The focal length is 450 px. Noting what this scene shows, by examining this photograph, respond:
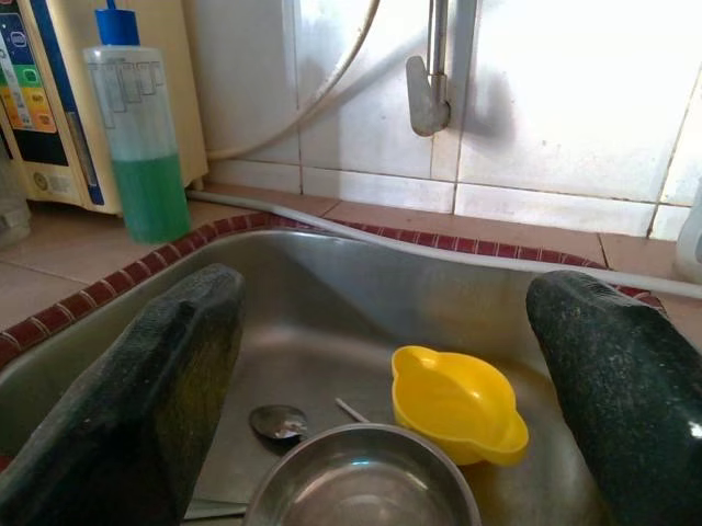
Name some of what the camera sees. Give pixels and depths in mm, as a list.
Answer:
- yellow bowl (454, 418): 389 mm
- steel bowl (363, 477): 344 mm

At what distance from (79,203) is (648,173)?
547 millimetres

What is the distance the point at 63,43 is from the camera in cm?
36.3

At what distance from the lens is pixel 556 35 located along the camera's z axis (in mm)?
385

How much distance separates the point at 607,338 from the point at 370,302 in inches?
15.44

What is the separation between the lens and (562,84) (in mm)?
398

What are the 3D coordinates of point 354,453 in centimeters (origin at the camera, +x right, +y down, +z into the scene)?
(0.4, 15.7, 35.4)

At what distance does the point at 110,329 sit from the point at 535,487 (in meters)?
0.357

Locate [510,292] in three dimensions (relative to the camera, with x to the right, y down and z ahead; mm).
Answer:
(145, 30, 394)

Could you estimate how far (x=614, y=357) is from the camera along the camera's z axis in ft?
0.231

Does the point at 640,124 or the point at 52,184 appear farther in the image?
the point at 52,184

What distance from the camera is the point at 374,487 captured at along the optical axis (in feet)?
1.108

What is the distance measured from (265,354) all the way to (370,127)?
0.904ft

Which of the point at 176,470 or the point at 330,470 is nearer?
the point at 176,470

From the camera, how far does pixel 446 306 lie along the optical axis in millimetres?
430

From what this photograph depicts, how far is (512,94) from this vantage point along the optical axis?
415 millimetres

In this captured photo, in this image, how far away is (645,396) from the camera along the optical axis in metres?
0.064

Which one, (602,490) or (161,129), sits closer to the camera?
(602,490)
